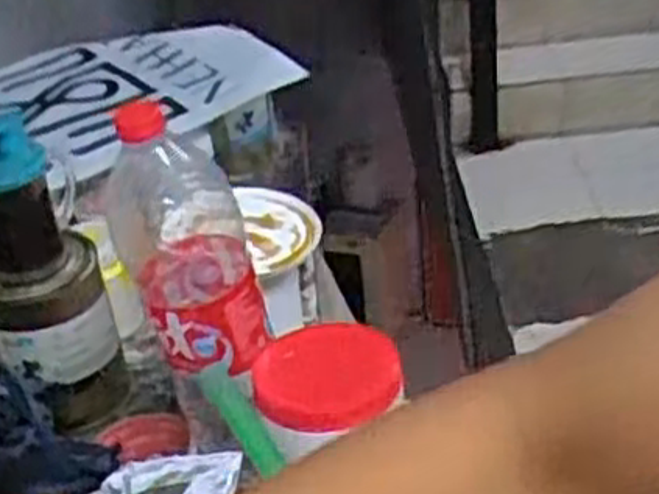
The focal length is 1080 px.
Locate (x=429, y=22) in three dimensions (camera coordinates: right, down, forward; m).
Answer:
(0.255, -0.565, 2.843)

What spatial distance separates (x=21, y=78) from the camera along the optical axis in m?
1.223

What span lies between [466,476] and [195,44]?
954 mm

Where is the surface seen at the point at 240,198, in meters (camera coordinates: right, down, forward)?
(-0.074, -0.039, 0.911)

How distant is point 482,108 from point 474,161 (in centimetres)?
13.3

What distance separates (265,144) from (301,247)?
476 mm

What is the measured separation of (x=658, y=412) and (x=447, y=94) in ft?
7.664

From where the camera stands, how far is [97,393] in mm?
918

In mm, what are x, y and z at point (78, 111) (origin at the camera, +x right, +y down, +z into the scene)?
(-254, -134, 1116)

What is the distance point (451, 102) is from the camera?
262.9 centimetres

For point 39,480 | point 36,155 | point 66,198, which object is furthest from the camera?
point 66,198

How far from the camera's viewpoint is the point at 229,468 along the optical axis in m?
0.727

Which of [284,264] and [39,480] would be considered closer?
[39,480]

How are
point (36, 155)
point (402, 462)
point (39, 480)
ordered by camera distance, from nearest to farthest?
point (402, 462) < point (39, 480) < point (36, 155)

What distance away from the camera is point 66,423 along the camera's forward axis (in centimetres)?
91.8

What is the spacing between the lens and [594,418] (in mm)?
325

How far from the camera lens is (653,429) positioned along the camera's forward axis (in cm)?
31.7

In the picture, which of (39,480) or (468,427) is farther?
(39,480)

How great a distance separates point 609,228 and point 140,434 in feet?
6.552

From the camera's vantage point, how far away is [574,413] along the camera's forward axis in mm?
328

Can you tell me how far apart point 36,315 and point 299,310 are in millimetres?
287

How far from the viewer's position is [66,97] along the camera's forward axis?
3.783 feet
